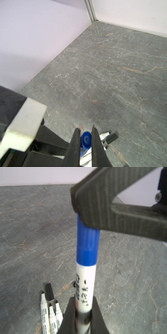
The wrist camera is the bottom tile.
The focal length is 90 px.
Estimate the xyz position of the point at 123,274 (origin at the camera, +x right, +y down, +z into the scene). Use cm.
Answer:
(13.2, 7.2, 31.8)

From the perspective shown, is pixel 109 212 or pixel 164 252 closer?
pixel 109 212

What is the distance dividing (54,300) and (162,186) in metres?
0.247

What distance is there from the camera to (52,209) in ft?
1.168

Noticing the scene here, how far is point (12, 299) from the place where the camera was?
0.637 feet

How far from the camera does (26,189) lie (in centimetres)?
36.2

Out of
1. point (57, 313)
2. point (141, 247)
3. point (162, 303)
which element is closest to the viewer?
point (57, 313)

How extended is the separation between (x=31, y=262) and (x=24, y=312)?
0.103 m

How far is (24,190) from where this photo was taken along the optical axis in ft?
1.162

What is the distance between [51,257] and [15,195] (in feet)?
0.874

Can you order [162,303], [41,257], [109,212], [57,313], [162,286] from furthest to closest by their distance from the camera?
[162,286]
[162,303]
[41,257]
[57,313]
[109,212]

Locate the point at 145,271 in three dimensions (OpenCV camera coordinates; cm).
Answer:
(23.0, 7.1, 35.8)

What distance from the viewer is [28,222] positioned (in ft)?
0.965

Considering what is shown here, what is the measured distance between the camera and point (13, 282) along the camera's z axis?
0.208 meters

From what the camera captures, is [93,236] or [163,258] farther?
[163,258]

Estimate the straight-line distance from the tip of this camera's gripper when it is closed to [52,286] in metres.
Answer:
0.158

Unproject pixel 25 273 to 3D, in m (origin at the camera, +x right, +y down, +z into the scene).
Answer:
(-0.140, 0.052, 0.224)

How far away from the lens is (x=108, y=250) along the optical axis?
1.138 feet

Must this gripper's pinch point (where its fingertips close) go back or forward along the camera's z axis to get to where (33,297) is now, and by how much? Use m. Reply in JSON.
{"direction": "forward", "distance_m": 0.113}

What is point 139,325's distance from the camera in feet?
0.837

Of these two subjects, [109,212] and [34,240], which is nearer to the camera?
[109,212]

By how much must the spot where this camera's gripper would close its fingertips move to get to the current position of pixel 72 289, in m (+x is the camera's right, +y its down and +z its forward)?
(-0.025, 0.044, 0.148)

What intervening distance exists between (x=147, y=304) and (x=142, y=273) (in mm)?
94

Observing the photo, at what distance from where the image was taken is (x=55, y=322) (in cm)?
19.1

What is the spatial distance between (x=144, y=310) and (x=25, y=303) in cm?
31.6

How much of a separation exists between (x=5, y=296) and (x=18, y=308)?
3.6 cm

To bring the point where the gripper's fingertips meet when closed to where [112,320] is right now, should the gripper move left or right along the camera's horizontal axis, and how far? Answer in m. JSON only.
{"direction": "right", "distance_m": 0.075}
